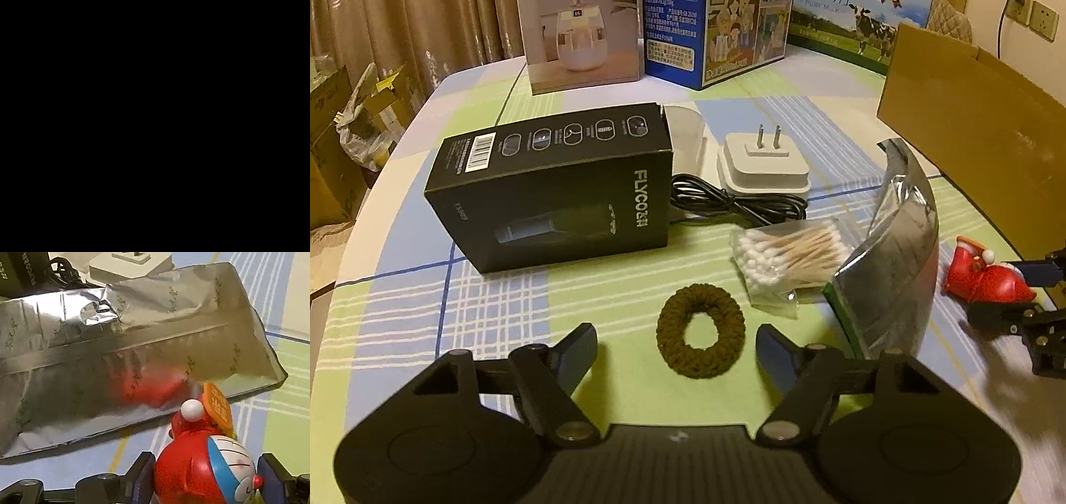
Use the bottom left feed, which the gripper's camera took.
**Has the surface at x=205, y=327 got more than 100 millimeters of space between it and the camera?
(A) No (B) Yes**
B

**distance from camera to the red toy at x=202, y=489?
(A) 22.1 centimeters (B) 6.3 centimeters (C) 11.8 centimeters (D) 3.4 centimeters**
C

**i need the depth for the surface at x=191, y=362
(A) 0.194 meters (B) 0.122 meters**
A

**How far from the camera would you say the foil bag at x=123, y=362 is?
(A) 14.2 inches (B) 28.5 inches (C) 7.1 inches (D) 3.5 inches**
C

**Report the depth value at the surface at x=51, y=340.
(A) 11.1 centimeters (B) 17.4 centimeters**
B

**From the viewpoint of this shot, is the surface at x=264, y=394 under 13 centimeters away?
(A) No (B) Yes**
A

